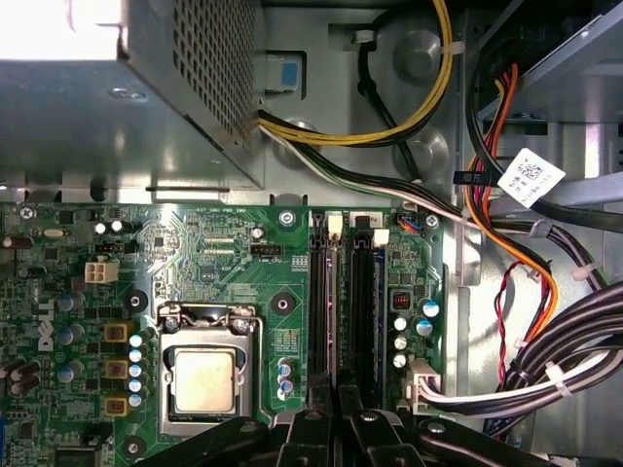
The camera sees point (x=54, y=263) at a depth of 20 cm.
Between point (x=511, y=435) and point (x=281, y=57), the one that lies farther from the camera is point (x=281, y=57).
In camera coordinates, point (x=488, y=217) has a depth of 17 cm.
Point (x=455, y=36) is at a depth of 20 cm.
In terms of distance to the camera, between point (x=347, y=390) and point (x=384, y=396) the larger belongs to point (x=384, y=396).
